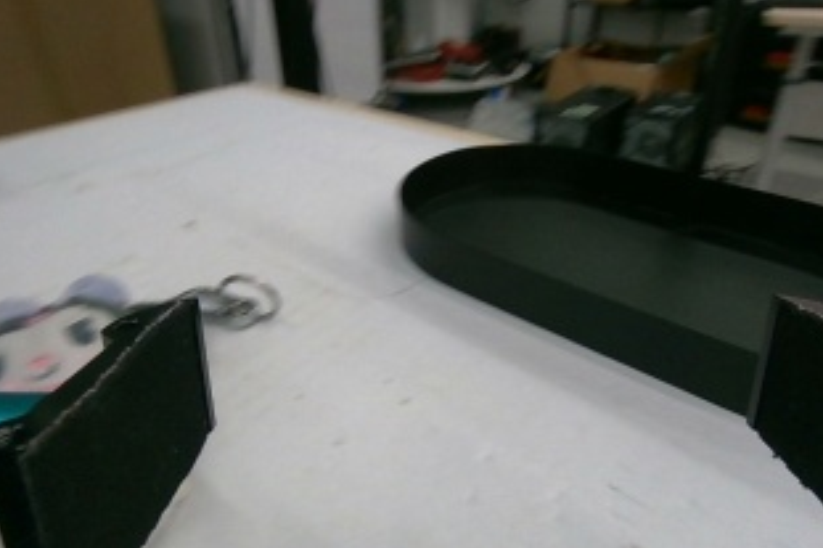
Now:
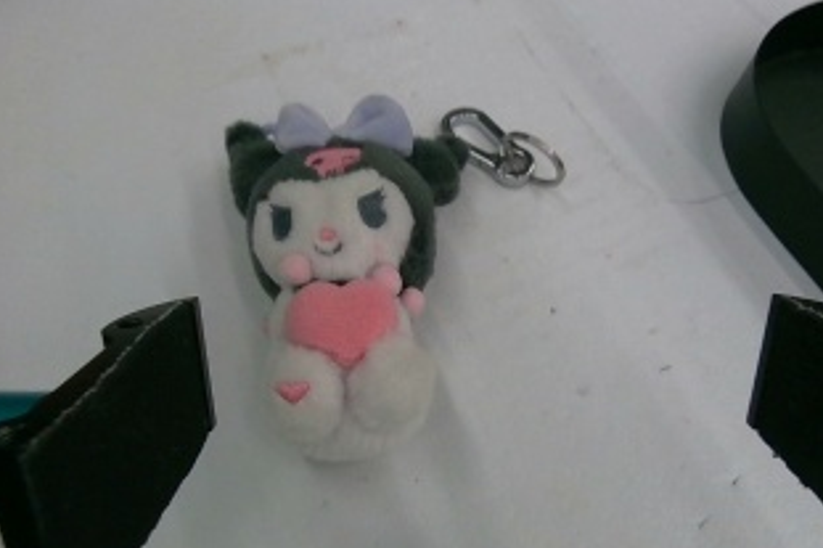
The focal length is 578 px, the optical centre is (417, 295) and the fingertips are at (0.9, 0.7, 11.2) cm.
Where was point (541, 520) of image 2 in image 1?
out of view
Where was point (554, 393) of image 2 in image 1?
[313, 453]
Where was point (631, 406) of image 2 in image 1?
[384, 437]
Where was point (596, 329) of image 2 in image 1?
[339, 396]
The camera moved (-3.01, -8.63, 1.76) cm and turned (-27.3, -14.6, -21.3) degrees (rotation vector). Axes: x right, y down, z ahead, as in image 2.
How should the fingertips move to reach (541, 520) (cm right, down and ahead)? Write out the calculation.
In image 1: out of view, so can't triangulate
Estimated depth: about 18.0 cm
Right of the camera = (x - centre x) * depth / focal length = (541 - 417) * 18.0 / 578 = 3.9 cm
Down from the camera = (y - centre y) * depth / focal length = (520 - 295) * 18.0 / 578 = 7.0 cm
From the fingertips = (right, down, depth) - fingertips = (3.9, 7.0, 18.0) - (0.9, 0.7, 11.2) = (3.0, 6.3, 6.8) cm
Would closing now pinch that exact spot? no
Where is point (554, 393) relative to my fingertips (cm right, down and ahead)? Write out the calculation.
In image 1: (313, 453)
Lens distortion: small
Without the rotation = (313, 453) rotated by (27.3, 14.6, 21.3) degrees = (463, 156)
Shift in y = 156 - 393 = -237 px
Pixels from centre = 156 - 295 = -139 px
Depth = (focal length * move down - pixels from centre * move ahead) / shift = (578 * (-8.63) - (-139) * 1.76) / (-237) = (-4988.14 - (-244.64)) / (-237) = -4743.5 / (-237) = 20.0 cm
Right of the camera = (x - centre x) * depth / focal length = (554 - 417) * 20.0 / 578 = 4.7 cm
Down from the camera = (y - centre y) * depth / focal length = (393 - 295) * 20.0 / 578 = 3.4 cm
From the fingertips = (right, down, depth) - fingertips = (4.7, 3.4, 20.0) - (0.9, 0.7, 11.2) = (3.8, 2.7, 8.8) cm
Would closing now pinch that exact spot? no
